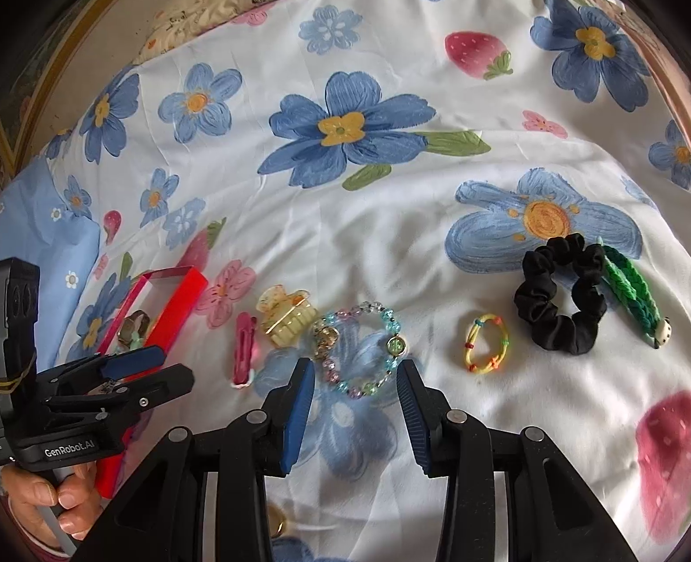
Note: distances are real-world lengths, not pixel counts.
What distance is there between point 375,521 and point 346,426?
58 mm

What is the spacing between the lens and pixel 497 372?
12.4 cm

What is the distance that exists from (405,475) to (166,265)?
1.482 feet

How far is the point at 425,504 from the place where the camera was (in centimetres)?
9.2

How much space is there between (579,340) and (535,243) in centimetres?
8.7

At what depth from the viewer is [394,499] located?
9.8 cm

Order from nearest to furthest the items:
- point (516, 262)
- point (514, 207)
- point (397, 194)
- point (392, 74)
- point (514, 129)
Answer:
1. point (516, 262)
2. point (514, 207)
3. point (397, 194)
4. point (514, 129)
5. point (392, 74)

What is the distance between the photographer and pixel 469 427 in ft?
0.22

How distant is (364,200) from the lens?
0.26 meters

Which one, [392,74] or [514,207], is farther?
[392,74]

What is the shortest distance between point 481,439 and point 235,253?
28.9cm

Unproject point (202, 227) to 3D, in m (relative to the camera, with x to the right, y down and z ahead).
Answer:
(-0.225, -0.086, 0.382)

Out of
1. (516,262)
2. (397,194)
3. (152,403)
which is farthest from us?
(397,194)

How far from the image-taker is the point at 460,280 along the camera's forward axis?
6.53 inches

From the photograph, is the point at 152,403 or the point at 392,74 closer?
the point at 152,403

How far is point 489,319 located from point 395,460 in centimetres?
9.3

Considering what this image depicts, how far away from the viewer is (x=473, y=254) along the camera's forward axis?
17.6 cm

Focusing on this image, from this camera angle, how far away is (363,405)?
5.60 inches

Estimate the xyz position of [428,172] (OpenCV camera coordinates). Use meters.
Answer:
(0.086, -0.115, 0.259)

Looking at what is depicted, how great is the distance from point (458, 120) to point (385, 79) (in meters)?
0.16

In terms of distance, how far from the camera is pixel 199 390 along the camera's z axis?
18.8 cm

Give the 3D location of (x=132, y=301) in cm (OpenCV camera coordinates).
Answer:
(-35.6, 2.8, 34.9)

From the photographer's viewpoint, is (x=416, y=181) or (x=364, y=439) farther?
(x=416, y=181)
